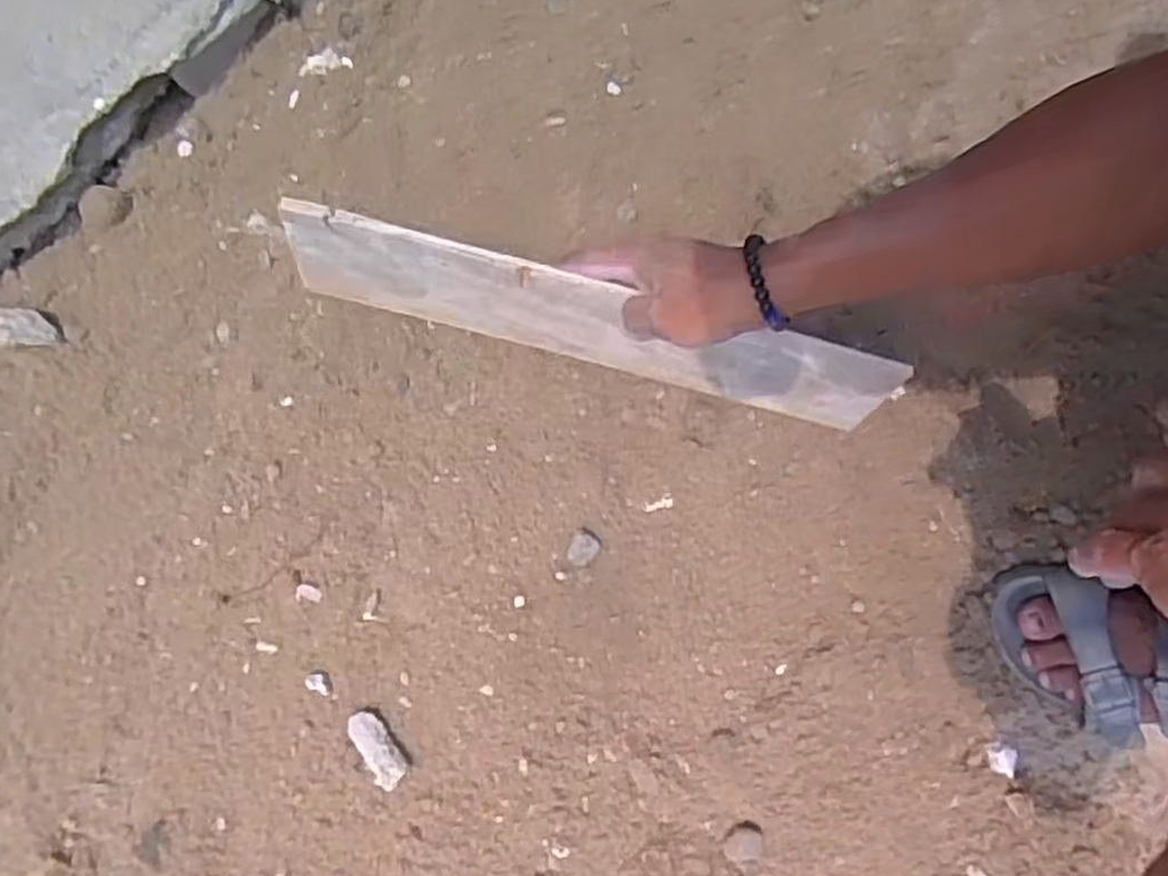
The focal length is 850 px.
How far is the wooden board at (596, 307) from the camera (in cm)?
55.7
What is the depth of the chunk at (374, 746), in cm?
63.1
